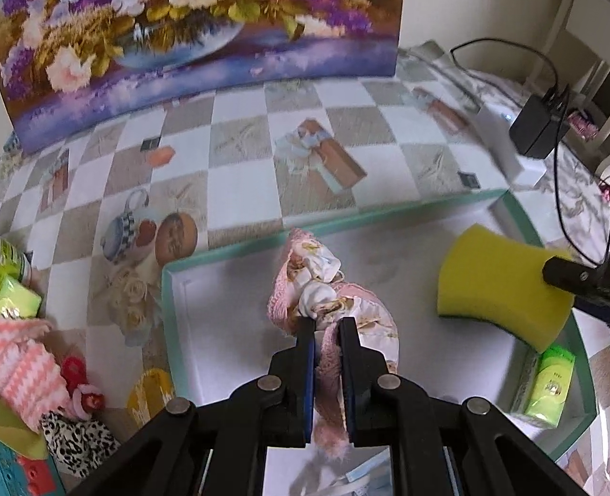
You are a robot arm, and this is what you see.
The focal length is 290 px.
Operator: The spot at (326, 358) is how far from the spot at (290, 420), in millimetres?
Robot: 42 mm
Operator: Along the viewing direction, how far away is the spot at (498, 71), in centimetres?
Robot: 40.6 cm
